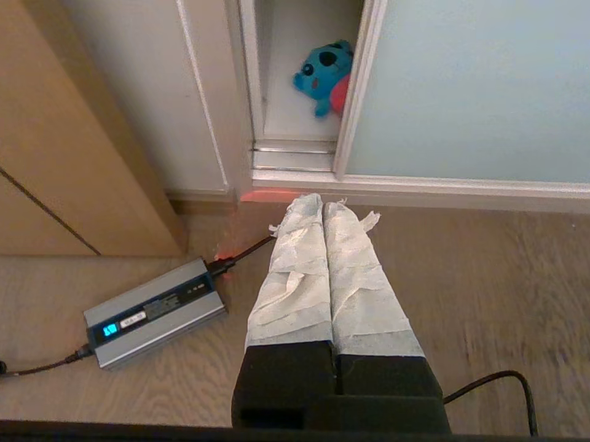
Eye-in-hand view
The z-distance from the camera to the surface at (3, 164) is 462 millimeters.
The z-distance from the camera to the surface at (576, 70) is 534 millimeters.
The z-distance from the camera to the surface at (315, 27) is 928 millimeters.
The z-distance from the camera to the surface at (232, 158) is 682 millimeters.
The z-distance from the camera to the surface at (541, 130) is 643 millimeters.
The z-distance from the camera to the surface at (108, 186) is 511 millimeters.
